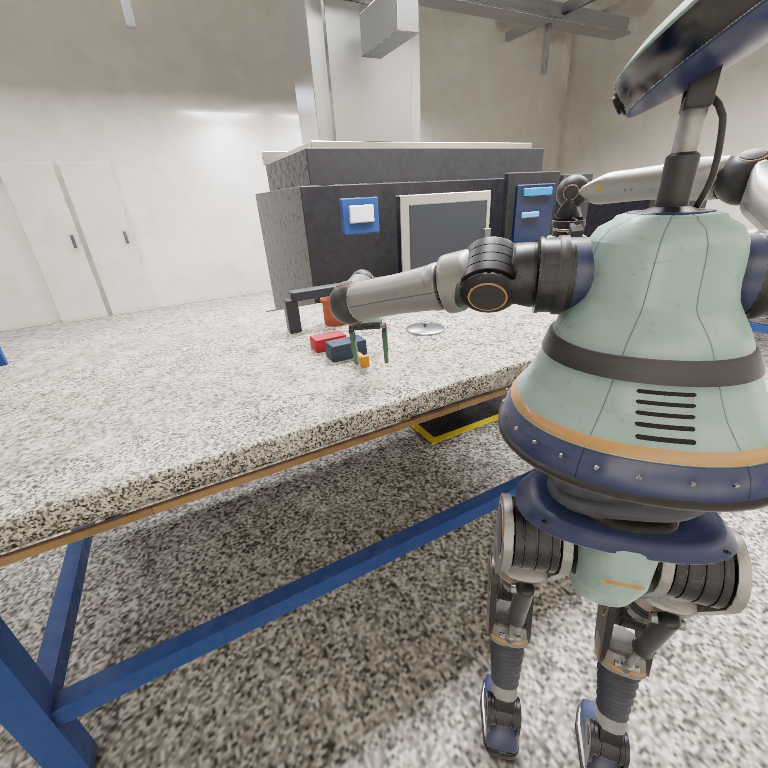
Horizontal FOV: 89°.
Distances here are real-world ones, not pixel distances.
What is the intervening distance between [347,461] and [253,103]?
19.115 feet

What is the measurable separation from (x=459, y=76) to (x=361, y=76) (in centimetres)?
422.3

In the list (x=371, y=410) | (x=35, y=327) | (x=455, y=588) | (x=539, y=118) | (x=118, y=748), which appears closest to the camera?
(x=371, y=410)

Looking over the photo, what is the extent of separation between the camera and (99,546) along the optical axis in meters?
1.732

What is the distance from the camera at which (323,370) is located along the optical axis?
124.3 cm

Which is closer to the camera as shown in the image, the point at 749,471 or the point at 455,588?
the point at 749,471

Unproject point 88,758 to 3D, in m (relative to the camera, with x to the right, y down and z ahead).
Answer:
(-0.783, 0.992, 1.023)

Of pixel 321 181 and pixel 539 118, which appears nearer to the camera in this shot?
pixel 321 181

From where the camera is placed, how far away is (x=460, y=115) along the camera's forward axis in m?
7.075

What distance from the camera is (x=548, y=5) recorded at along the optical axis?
5763mm

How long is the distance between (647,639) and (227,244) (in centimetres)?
662.4

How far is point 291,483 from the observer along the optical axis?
2052 millimetres

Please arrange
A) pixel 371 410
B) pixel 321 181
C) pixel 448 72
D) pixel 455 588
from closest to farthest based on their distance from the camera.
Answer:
pixel 371 410
pixel 455 588
pixel 321 181
pixel 448 72

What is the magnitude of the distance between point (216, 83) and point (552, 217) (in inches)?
192.01

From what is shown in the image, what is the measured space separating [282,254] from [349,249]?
3.057 ft

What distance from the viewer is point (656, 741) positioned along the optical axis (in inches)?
40.48

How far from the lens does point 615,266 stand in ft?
1.701

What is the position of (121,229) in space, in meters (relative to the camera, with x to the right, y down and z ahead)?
(-3.600, -2.119, 5.298)

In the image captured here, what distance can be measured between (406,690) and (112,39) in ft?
23.022

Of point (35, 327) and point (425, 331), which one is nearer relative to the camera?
point (425, 331)

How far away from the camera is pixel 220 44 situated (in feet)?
16.880

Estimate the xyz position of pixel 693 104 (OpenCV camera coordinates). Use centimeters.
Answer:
(36.5, -32.9, 45.5)

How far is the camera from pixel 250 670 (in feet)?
4.060
